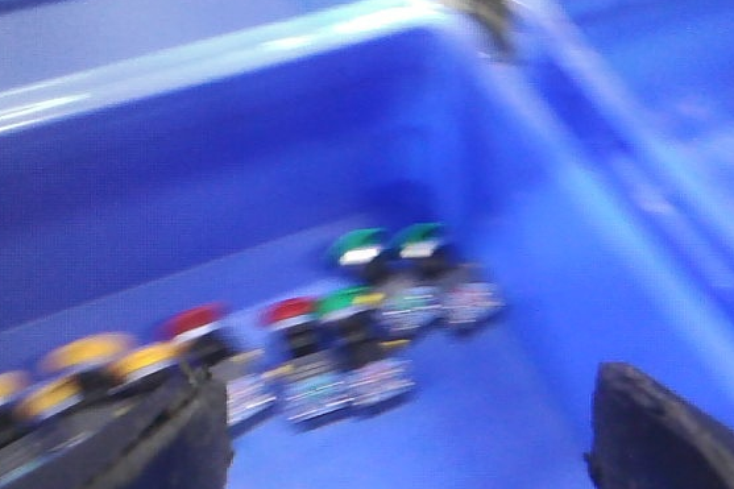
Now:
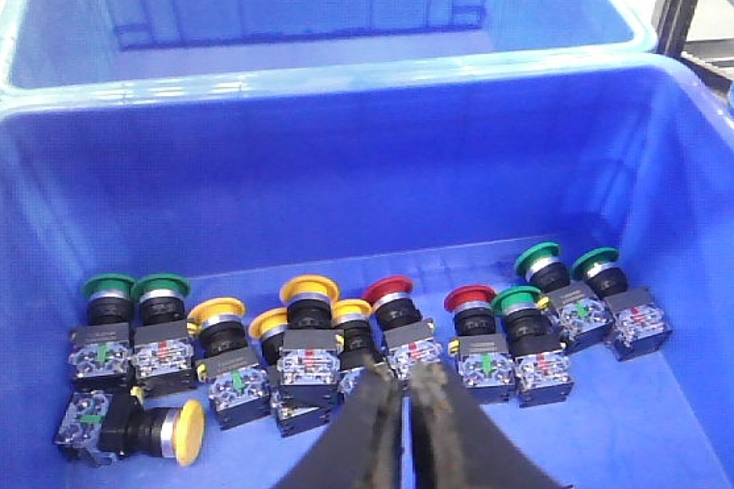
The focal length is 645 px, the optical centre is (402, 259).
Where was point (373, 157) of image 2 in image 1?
[129, 180]
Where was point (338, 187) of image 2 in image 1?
[96, 220]
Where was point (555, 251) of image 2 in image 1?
[370, 237]
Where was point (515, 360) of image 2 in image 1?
[350, 375]
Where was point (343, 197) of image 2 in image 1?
[107, 228]
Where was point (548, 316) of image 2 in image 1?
[378, 315]
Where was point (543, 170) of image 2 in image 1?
[343, 152]
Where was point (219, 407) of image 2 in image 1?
out of view
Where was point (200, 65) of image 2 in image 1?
out of view
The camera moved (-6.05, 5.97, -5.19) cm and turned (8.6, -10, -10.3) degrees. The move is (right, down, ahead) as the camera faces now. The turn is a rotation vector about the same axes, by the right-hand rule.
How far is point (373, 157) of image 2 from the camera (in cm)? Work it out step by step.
Same point in image 1: (129, 180)
Lens distortion: small
With the camera's turn undone = (129, 180) rotated by (-8.6, 10, 10.3) degrees = (264, 244)
Shift in x = 264 - 373 = -109 px
Pixels from centre = 264 - 402 = -138 px
Depth = (focal length × move right - pixels from centre × move ahead) / shift = (645 × (-6.05) - (-138) × (-5.19)) / (-109) = (-3902.25 - 716.22) / (-109) = -4618.47 / (-109) = 42.4 cm
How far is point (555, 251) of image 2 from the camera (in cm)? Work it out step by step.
Same point in image 1: (370, 237)
Lens distortion: small
With the camera's turn undone = (370, 237) rotated by (-8.6, 10, 10.3) degrees = (478, 339)
Shift in y = 339 - 251 = 88 px
Pixels from centre = 339 - 259 = 80 px
Depth = (focal length × move down - pixels from centre × move ahead) / shift = (645 × 5.97 - 80 × (-5.19)) / 88 = (3850.65 - (-415.2)) / 88 = 4265.85 / 88 = 48.5 cm
